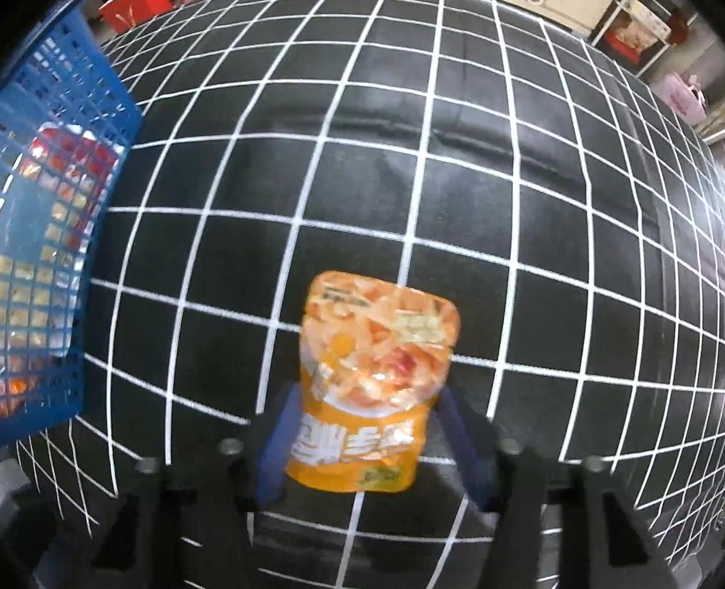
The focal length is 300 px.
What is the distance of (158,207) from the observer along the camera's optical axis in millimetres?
199

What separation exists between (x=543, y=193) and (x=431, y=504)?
0.246 meters

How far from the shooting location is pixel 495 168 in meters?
0.199

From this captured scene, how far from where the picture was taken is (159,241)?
0.636ft

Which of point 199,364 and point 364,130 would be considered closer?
point 199,364

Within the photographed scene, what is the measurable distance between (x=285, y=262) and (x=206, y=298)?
6.2cm

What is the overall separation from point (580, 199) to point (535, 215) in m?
0.058

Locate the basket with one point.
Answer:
[51,102]

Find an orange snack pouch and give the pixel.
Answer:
(369, 361)

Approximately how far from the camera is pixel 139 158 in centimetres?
20.6

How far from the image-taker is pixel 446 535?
0.158m

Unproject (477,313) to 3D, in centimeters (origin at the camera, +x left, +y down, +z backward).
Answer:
(-7.4, 1.2, -18.4)

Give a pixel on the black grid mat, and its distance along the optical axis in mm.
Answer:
[417,176], 198 mm

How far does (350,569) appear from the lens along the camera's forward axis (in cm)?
15.3

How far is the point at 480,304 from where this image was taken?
0.606ft

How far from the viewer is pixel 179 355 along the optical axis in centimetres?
18.2

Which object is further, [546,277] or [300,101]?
[300,101]

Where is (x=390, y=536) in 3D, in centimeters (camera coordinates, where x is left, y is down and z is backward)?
(-1.9, 17.0, -15.9)

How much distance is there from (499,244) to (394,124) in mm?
121

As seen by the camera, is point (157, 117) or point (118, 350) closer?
point (118, 350)
